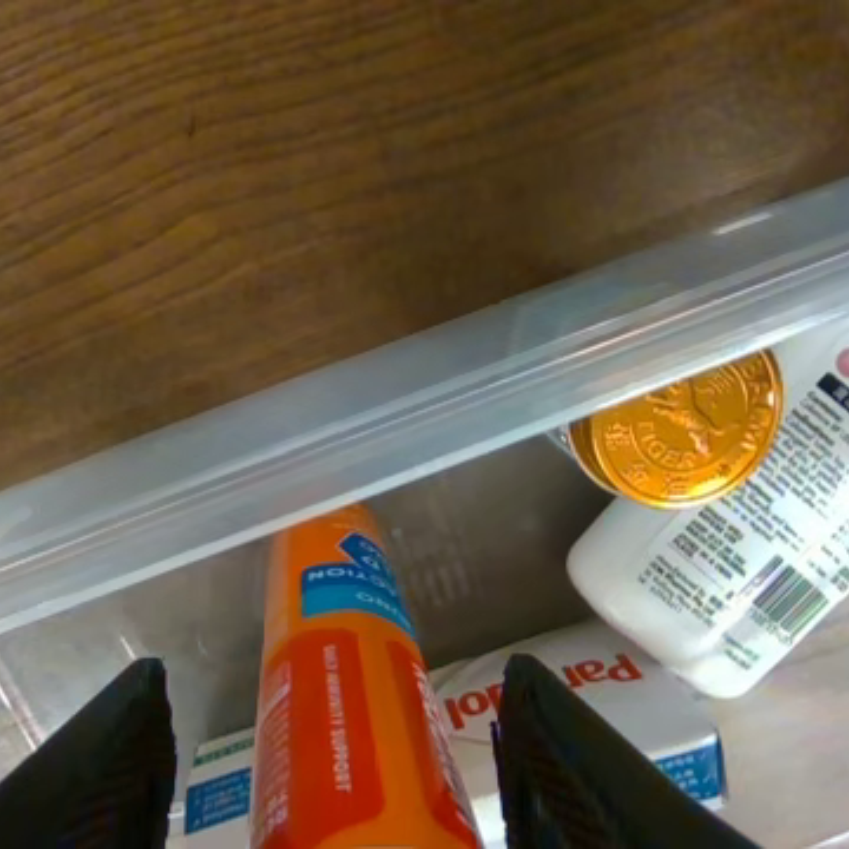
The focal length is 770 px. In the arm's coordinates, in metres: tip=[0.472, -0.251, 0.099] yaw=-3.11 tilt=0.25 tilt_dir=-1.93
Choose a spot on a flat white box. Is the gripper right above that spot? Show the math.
Flat white box: pixel (640, 701)
Spot straight below the gripper: (297, 464)
Offset right in the picture ≈ 0.076 m
Offset up in the picture ≈ -0.044 m
Picture right, in the arm's axes = (cos(yaw), sin(yaw)) = (cos(-3.11), sin(-3.11)) = (-1.000, -0.032)
Picture up, in the arm's axes = (-sin(yaw), cos(yaw)) = (0.032, -1.000)
Move = offset right * picture right + offset up * picture up = 0.076 * (-1.000, -0.032) + (-0.044) * (0.032, -1.000) = (-0.077, 0.042) m
Target = tip + move = (0.472, -0.251) + (-0.077, 0.042) = (0.395, -0.209) m
Distance to move = sqrt((-0.077)^2 + 0.042^2) = 0.088 m
Lined up (within 0.02 m)? 0.088 >= 0.02, so no
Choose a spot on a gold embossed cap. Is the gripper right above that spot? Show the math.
Gold embossed cap: pixel (675, 437)
Spot straight below the gripper: (297, 464)
Offset right in the picture ≈ 0.071 m
Offset up in the picture ≈ 0.020 m
Picture right, in the arm's axes = (cos(yaw), sin(yaw)) = (cos(-3.11), sin(-3.11)) = (-1.000, -0.032)
Picture up, in the arm's axes = (-sin(yaw), cos(yaw)) = (0.032, -1.000)
Move = offset right * picture right + offset up * picture up = 0.071 * (-1.000, -0.032) + 0.020 * (0.032, -1.000) = (-0.070, -0.022) m
Target = tip + move = (0.472, -0.251) + (-0.070, -0.022) = (0.402, -0.273) m
Distance to move = sqrt((-0.070)^2 + (-0.022)^2) = 0.073 m
Lined up (within 0.02 m)? 0.073 >= 0.02, so no
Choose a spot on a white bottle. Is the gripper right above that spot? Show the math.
White bottle: pixel (788, 531)
Spot straight below the gripper: (297, 464)
Offset right in the picture ≈ 0.111 m
Offset up in the picture ≈ -0.007 m
Picture right, in the arm's axes = (cos(yaw), sin(yaw)) = (cos(-3.11), sin(-3.11)) = (-1.000, -0.032)
Picture up, in the arm's axes = (-sin(yaw), cos(yaw)) = (0.032, -1.000)
Move = offset right * picture right + offset up * picture up = 0.111 * (-1.000, -0.032) + (-0.007) * (0.032, -1.000) = (-0.111, 0.003) m
Target = tip + move = (0.472, -0.251) + (-0.111, 0.003) = (0.361, -0.248) m
Distance to move = sqrt((-0.111)^2 + 0.003^2) = 0.111 m
Lined up (within 0.02 m)? 0.111 >= 0.02, so no
